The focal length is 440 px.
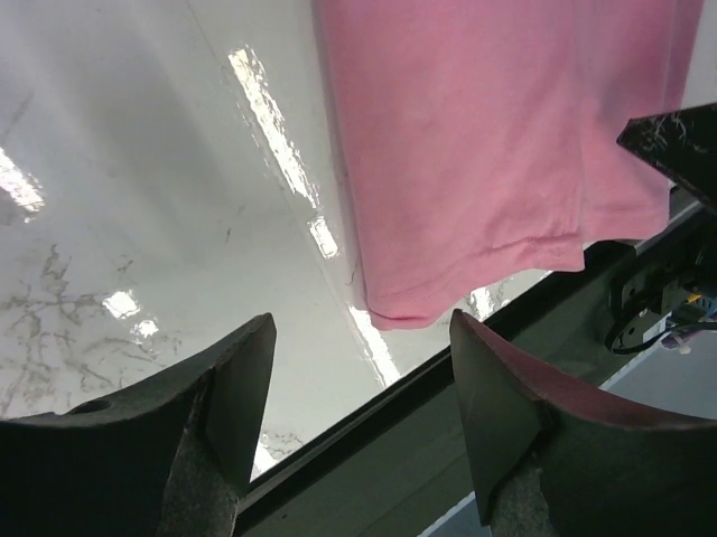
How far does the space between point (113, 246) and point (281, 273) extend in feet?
0.210

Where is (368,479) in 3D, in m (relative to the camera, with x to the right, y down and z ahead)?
(0.002, 0.128, 0.267)

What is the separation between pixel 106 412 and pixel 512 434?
0.242 feet

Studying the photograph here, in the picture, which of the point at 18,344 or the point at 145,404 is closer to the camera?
the point at 145,404

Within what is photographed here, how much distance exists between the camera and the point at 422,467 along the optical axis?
11.33 inches

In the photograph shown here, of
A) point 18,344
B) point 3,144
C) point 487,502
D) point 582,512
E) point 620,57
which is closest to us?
point 582,512

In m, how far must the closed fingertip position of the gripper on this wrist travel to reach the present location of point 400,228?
0.061

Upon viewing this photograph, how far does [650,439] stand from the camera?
45 mm

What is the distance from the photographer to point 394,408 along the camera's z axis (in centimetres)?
25.7

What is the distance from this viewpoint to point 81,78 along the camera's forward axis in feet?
0.431

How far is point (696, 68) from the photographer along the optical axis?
0.263m

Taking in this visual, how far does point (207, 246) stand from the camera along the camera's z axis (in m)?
0.169

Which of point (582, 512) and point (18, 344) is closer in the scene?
point (582, 512)

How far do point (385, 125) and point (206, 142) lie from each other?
0.069 meters

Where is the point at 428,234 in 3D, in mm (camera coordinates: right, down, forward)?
(29, -16, 200)

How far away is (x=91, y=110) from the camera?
0.135 meters

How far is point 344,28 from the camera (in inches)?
6.16

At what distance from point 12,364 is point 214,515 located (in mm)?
113

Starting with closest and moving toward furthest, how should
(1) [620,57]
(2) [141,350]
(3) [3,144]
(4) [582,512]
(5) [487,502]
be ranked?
(4) [582,512] < (5) [487,502] < (3) [3,144] < (2) [141,350] < (1) [620,57]

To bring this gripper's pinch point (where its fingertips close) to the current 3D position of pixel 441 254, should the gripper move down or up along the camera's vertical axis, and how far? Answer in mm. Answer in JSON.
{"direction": "up", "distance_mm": 26}

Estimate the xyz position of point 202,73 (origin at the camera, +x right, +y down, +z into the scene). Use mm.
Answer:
(-54, -66, 146)

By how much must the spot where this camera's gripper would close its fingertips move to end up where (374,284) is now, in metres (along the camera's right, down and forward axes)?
(0.006, -0.012, 0.051)

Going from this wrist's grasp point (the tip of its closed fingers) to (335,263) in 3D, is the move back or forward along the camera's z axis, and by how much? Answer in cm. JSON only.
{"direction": "forward", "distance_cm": 5.0}

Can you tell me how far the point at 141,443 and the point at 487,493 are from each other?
81 mm

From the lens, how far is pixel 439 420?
0.912ft

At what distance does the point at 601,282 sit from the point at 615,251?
2.5 cm

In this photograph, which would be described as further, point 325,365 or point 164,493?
point 325,365
